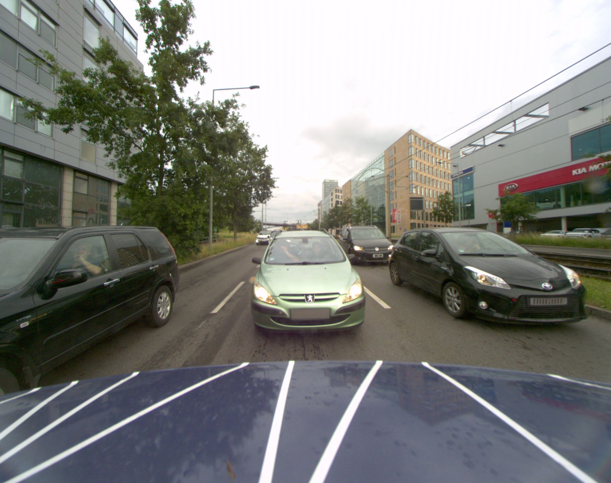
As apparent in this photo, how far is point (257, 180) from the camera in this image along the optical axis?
26.6 metres

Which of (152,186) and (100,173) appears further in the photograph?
(100,173)

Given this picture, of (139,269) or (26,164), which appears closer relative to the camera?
(139,269)

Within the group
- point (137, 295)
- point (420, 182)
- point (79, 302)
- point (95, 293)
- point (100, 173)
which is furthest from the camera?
point (420, 182)

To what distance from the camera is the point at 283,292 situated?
12.0 feet

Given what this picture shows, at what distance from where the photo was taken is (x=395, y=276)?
6896 millimetres

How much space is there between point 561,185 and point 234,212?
135 feet

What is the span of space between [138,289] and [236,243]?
21984 millimetres

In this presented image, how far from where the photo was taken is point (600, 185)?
2034 centimetres

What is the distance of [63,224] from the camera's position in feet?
62.5

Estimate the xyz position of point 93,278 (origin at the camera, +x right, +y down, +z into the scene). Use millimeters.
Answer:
(-2647, 457, 3123)

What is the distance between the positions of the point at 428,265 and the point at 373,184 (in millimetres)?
25920

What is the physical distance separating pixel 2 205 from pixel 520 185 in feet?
186

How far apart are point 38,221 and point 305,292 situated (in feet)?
76.2

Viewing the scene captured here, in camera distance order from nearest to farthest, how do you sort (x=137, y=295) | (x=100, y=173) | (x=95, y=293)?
(x=95, y=293) → (x=137, y=295) → (x=100, y=173)

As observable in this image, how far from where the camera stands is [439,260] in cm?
492

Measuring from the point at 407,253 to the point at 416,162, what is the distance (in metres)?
73.4

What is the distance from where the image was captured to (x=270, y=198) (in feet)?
90.8

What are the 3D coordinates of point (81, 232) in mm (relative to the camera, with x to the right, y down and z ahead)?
(-19280, -749, 21334)

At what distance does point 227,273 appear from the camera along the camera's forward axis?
10.2 meters

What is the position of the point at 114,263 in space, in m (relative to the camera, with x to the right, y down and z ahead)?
(-2.54, 0.29, 3.33)

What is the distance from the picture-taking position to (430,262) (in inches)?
197

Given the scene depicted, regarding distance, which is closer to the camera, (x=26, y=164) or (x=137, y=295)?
(x=137, y=295)
